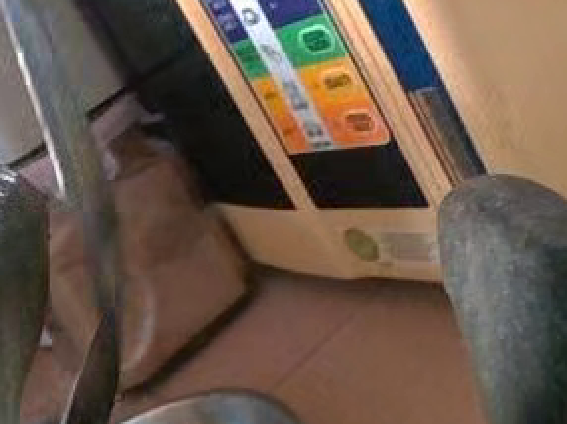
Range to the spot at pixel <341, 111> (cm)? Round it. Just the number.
33
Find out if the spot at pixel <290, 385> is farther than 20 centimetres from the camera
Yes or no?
Yes
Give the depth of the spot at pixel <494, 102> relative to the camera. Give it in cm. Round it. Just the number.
29
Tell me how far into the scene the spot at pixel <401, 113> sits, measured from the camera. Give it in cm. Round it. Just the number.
31
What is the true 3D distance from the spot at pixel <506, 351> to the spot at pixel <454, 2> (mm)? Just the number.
217
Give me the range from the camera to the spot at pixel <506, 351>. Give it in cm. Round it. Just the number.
8
